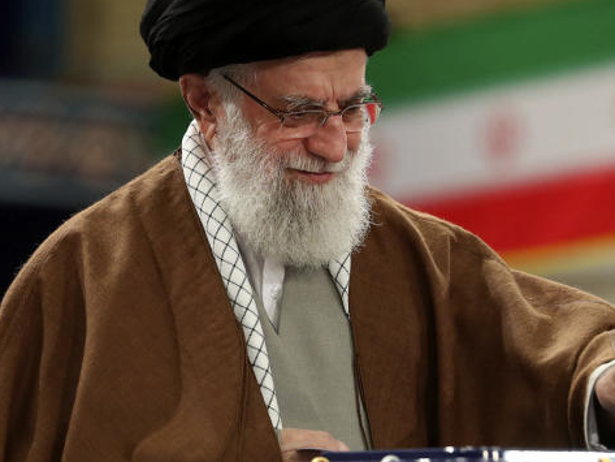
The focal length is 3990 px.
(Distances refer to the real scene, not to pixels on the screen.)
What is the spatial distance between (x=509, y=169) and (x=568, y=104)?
575mm

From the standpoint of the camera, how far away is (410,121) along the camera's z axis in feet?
46.2

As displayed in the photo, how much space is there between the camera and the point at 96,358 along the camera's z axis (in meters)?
4.87

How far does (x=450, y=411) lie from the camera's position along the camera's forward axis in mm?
5197

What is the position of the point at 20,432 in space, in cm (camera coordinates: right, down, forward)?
(-36, 25, 497)

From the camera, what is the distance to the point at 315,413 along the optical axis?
5095 millimetres

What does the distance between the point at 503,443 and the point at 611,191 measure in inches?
293

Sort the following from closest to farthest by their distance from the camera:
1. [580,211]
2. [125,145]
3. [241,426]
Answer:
1. [241,426]
2. [580,211]
3. [125,145]

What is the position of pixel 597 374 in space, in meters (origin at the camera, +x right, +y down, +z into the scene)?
(0.35, 0.17, 4.74)

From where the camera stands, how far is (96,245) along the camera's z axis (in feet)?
16.8

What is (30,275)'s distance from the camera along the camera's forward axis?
5.05 meters

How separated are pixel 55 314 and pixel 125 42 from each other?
12.6 meters

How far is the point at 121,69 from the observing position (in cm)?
1749

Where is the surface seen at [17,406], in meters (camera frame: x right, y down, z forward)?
(-0.36, 0.22, 4.97)

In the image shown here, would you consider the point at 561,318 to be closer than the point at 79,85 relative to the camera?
Yes

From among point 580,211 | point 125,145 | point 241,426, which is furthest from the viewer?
point 125,145

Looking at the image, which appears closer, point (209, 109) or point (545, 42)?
point (209, 109)

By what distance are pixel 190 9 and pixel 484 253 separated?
0.60 m

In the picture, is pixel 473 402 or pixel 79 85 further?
pixel 79 85

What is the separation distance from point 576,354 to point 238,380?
0.42 m

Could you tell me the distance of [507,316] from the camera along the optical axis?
523cm

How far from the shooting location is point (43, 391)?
491cm

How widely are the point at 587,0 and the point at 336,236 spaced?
756 cm
